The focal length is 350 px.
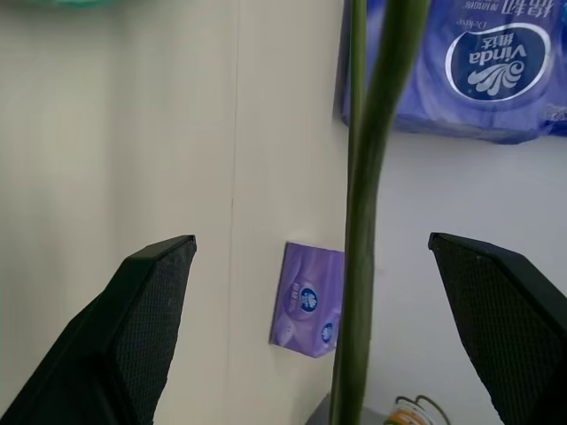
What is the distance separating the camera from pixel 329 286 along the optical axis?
0.397 meters

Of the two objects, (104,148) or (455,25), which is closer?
(104,148)

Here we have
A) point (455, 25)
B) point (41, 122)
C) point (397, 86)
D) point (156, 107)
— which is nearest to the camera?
point (397, 86)

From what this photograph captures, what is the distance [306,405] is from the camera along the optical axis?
0.553 metres

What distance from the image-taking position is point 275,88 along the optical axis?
1.136ft

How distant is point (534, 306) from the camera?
0.063m

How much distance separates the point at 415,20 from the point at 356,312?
0.202 ft

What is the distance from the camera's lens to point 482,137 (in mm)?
503

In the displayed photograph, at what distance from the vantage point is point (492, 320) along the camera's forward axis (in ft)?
0.244

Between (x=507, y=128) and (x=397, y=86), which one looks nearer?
(x=397, y=86)

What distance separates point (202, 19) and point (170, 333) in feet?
0.749

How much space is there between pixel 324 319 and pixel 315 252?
0.075 metres

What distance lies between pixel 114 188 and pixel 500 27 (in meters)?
0.506

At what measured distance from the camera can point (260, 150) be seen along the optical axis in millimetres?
336

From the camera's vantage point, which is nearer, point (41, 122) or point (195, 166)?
point (41, 122)

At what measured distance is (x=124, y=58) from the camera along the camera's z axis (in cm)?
18.9

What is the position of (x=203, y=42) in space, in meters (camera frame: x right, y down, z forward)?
(-0.056, -0.119, 0.244)

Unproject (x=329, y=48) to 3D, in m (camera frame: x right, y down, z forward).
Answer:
(0.060, -0.214, 0.454)

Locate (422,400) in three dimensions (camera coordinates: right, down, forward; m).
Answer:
(0.187, 0.253, 0.467)

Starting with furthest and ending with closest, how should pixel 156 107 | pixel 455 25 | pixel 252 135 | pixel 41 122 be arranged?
pixel 455 25
pixel 252 135
pixel 156 107
pixel 41 122

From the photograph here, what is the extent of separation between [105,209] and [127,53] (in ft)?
0.283

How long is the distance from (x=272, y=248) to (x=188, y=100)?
199mm

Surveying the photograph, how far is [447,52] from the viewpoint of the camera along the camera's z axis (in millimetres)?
454
